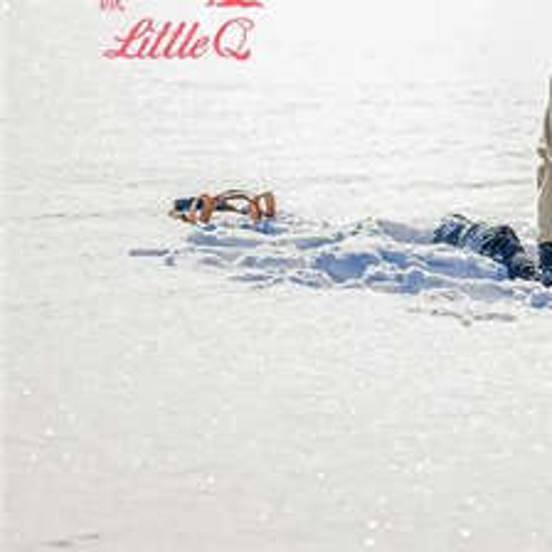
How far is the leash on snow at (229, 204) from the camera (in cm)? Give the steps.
Edges: (169, 209), (277, 205)
Physical size ≈ 31.1 cm
Apparent size = √((277 - 169)² + (209 - 205)²) = 108 px
Focal length ≈ 3810 px
Distance from the camera = focal length · physical size / apparent size = 3810 · 31.1 / 108 = 1097.1 cm
